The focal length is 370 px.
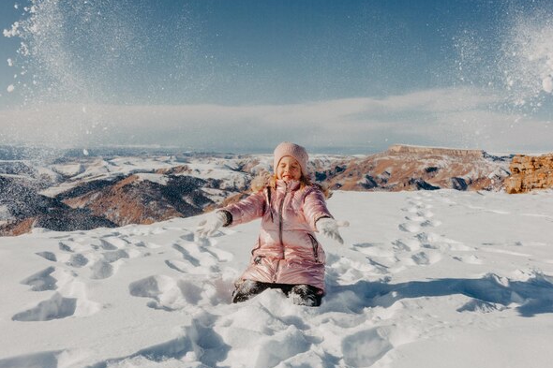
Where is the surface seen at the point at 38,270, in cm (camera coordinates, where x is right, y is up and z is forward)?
(-272, -99, 419)

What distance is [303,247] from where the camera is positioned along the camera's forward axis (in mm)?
3811

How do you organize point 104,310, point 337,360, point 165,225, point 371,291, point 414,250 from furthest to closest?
point 165,225 > point 414,250 > point 371,291 > point 104,310 > point 337,360

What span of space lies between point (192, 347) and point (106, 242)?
448 cm

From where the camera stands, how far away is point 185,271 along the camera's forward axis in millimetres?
4609

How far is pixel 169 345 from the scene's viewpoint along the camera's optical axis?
91.4 inches

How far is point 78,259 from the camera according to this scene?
487 centimetres

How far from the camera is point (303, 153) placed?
434 cm

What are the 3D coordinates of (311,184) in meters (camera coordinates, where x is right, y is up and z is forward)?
(0.39, 0.00, 4.10)

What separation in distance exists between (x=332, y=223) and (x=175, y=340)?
1.54 metres

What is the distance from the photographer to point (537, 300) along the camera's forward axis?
3.44 m

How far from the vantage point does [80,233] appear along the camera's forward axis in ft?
23.2

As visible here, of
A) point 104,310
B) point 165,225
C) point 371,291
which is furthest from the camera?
point 165,225

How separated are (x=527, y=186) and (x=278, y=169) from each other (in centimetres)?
1677

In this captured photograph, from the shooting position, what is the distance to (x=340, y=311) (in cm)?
317

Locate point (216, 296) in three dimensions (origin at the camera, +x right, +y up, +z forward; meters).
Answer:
(-0.61, -1.15, 3.75)

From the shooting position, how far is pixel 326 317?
2915 millimetres

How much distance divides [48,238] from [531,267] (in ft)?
24.2

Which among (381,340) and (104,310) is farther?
(104,310)

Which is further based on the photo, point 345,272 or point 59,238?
point 59,238

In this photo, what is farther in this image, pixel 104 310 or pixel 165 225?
pixel 165 225

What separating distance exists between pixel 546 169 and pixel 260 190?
18001mm

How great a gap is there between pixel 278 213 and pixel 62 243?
12.7ft
